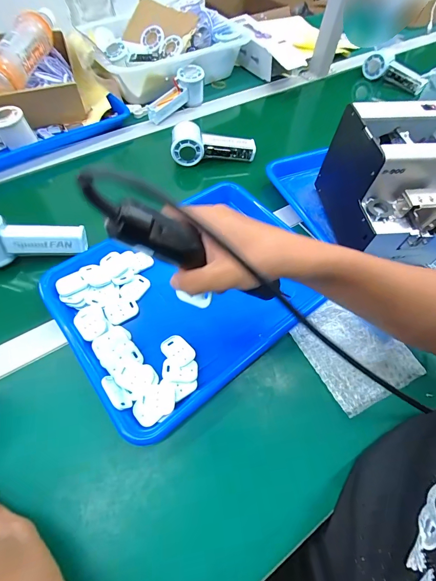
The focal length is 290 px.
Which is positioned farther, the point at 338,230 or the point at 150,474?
the point at 338,230

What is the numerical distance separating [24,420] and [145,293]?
193mm

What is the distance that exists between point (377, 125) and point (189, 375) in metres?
0.396

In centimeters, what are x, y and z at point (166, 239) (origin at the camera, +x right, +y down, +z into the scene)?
(-4.1, -4.1, 22.9)

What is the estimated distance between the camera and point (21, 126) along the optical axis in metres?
0.493

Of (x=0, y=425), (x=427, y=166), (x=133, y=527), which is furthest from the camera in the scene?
(x=427, y=166)

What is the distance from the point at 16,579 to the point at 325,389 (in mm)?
311

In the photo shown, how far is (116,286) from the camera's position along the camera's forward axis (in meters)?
0.376

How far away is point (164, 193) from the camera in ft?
2.531

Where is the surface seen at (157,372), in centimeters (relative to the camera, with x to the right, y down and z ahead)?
(-7.0, 9.4, 33.1)

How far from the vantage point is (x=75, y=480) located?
286mm

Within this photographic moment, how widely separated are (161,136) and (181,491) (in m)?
0.635

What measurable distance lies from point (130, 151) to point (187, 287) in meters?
0.483

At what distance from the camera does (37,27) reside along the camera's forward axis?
51.7 cm

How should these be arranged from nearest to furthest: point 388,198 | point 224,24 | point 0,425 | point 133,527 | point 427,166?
point 133,527
point 0,425
point 427,166
point 388,198
point 224,24

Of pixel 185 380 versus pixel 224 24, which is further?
pixel 224 24

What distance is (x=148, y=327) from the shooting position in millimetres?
357

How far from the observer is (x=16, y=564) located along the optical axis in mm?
209

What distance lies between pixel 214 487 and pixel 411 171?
416 mm

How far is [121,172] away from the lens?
646 mm

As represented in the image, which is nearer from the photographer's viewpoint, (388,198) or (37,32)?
(388,198)

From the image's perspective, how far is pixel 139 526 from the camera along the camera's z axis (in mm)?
277

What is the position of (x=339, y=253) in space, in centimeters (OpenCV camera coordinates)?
(10.7, -3.3, 26.2)
